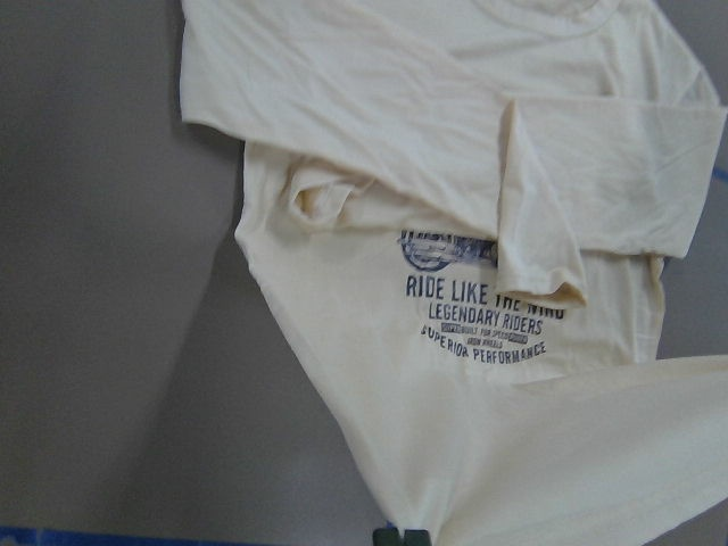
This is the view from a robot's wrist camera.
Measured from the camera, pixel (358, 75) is 40.8cm away.
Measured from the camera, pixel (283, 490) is 39.5cm away.
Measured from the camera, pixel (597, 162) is 49.3cm away.
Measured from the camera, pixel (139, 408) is 36.0cm away.
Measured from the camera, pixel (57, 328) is 34.2cm away.
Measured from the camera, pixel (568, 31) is 48.3cm away.
